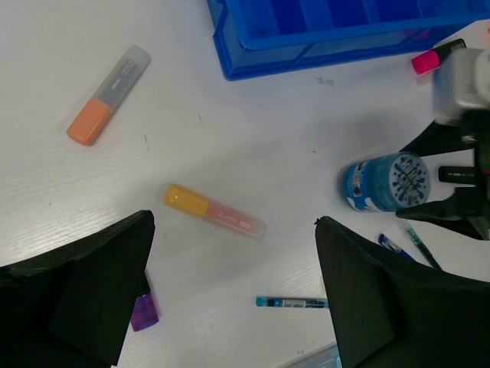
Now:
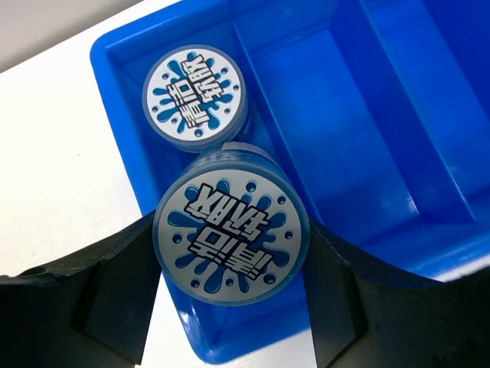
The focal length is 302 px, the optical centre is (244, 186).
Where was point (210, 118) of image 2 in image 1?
out of view
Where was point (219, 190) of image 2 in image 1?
out of view
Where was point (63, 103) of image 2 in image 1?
out of view
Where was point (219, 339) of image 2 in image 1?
[250, 39]
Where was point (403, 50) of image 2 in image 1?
out of view
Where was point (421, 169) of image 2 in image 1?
[348, 11]
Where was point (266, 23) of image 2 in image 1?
out of view
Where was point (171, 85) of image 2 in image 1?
out of view
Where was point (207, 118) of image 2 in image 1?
out of view
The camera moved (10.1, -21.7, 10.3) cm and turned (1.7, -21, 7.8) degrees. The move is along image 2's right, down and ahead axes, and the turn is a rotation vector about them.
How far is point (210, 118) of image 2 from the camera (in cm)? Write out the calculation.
In image 1: out of view, so can't triangulate
Depth ≈ 18.0 cm
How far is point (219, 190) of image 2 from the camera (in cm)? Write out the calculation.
In image 1: out of view, so can't triangulate
Depth ≈ 11.0 cm
